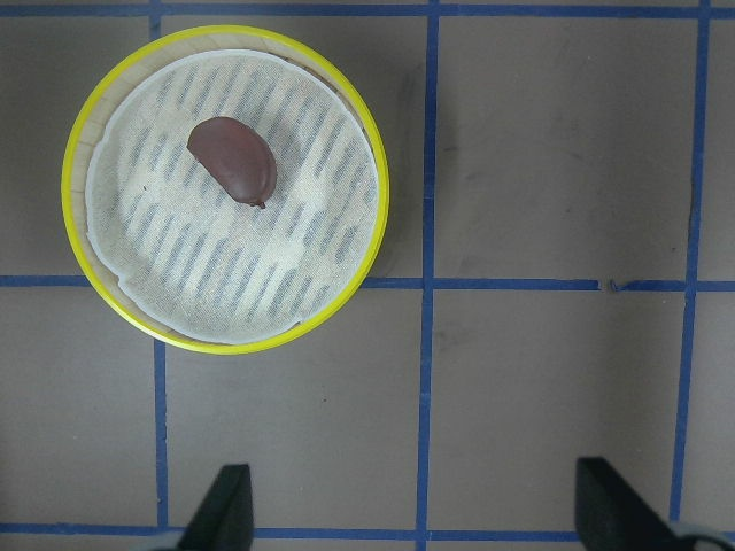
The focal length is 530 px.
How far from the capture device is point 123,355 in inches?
19.18

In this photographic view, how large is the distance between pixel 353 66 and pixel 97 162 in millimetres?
223

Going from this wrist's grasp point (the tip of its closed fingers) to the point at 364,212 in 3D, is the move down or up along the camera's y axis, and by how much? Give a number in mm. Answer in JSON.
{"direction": "up", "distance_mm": 103}

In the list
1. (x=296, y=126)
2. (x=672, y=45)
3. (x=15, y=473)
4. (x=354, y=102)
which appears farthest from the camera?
(x=15, y=473)

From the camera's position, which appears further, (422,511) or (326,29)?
(422,511)

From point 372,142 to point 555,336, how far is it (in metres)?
0.257

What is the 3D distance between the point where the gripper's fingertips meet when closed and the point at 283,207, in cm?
26.7

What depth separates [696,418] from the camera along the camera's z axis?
1.609 ft

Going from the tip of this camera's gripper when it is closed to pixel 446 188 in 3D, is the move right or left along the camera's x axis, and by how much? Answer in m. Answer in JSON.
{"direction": "right", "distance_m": 0.053}

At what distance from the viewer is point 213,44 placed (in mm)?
366

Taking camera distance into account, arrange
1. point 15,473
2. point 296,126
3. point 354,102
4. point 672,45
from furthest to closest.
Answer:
1. point 15,473
2. point 672,45
3. point 296,126
4. point 354,102

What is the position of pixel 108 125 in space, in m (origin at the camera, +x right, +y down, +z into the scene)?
(-0.191, -0.105, 0.380)

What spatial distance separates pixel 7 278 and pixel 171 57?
0.892 feet

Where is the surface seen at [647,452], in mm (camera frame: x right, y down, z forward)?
(254, 169, 494)

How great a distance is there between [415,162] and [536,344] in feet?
0.654

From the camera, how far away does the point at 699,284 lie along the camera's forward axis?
1.573 ft

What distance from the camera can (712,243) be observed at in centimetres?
47.6

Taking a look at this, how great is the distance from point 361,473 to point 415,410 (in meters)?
0.079

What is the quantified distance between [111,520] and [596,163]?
55.8 cm

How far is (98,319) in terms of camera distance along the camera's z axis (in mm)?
484

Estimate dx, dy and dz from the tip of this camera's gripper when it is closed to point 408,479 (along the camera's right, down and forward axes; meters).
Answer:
(0.021, 0.134, 0.337)

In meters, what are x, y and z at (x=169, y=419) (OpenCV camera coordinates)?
(-0.190, 0.137, 0.492)

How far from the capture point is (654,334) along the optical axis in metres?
0.484

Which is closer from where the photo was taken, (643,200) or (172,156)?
(172,156)

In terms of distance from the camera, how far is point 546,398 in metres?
0.489

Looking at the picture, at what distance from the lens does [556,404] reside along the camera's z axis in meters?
0.490

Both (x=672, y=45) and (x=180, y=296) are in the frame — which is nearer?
(x=180, y=296)
